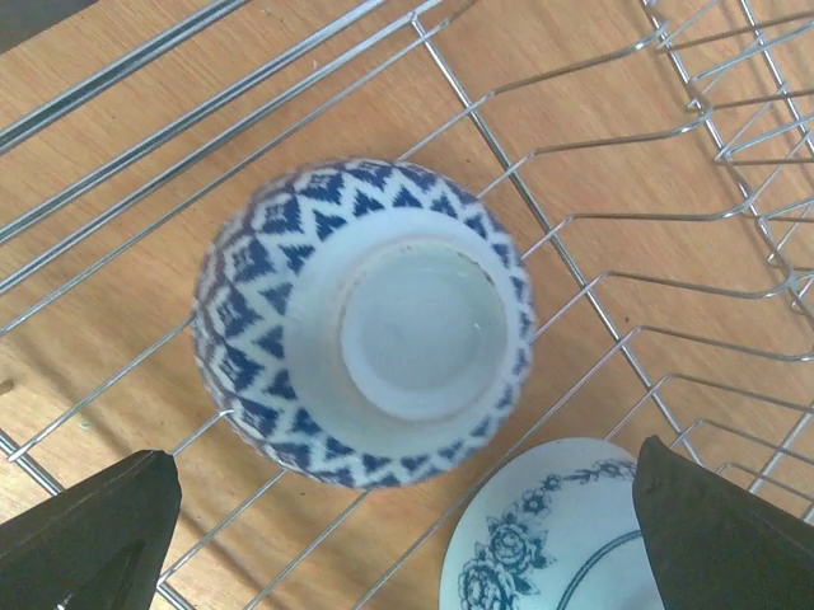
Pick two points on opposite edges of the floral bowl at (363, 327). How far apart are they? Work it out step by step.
Physical size ≈ 9.5 cm
Opposite edges: (348, 485), (379, 162)
Size in the image = √((379 - 348)² + (485 - 162)²) = 324 px
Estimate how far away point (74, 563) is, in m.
0.067
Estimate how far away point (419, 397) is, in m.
0.131
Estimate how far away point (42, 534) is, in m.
0.062
